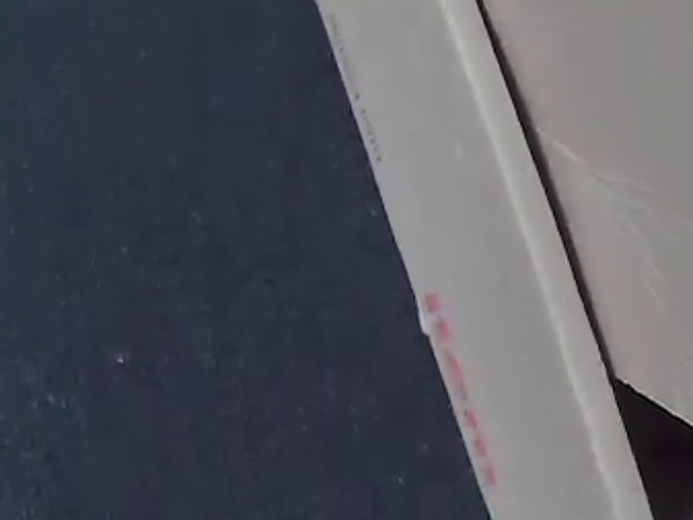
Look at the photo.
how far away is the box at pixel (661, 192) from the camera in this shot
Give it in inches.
The depth of the box at pixel (661, 192) is 6.3 in.
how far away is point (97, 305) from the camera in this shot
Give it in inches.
The depth of point (97, 305) is 9.6 in.
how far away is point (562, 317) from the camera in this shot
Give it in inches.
The depth of point (562, 317) is 6.6 in.
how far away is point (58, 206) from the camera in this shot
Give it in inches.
The depth of point (58, 206) is 9.7 in.
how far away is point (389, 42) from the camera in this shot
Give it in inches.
The depth of point (389, 42) is 8.1 in.
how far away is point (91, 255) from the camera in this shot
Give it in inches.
The depth of point (91, 255) is 9.7 in.
